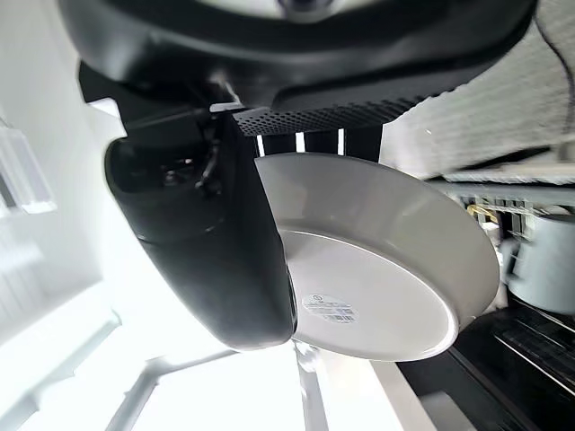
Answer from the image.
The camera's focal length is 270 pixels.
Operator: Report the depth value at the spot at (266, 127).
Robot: Approximately 8.2 centimetres.
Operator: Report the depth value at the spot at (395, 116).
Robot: Approximately 7.3 centimetres.
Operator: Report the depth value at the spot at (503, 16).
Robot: Approximately 4.0 centimetres.
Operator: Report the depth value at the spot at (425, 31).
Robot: Approximately 4.1 centimetres.
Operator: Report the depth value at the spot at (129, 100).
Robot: Approximately 4.9 centimetres.
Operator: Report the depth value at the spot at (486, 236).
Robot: Approximately 10.6 centimetres.
